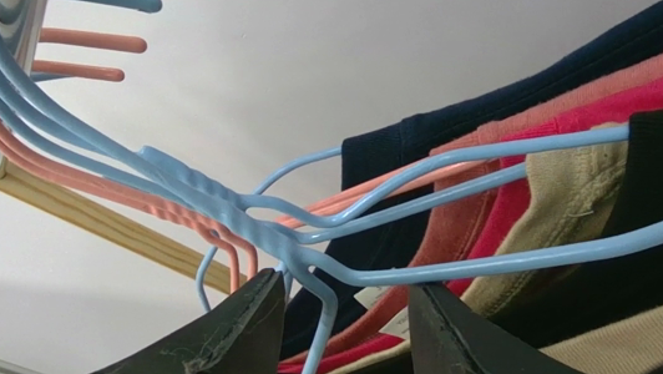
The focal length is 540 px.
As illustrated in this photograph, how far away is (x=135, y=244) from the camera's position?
453 millimetres

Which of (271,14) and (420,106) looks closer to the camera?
(271,14)

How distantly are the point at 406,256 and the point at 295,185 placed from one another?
1.192 feet

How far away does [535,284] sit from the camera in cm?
16.7

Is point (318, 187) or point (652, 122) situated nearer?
point (652, 122)

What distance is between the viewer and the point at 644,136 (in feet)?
0.426

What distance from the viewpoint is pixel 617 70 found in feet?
0.588

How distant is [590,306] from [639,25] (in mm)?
95

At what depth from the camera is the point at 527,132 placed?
6.50 inches

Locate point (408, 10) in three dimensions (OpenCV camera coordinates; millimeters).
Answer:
(64, -145, 450)

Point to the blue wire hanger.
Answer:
(570, 254)

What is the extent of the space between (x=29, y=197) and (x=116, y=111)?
148mm

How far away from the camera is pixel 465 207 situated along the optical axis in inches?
8.13

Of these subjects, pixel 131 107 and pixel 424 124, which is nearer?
pixel 424 124

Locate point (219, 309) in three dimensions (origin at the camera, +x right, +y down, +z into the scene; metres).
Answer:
(-0.022, 0.025, 0.106)

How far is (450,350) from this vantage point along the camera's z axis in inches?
3.41

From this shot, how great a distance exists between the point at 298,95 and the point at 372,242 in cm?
29.6

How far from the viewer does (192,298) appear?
760 millimetres
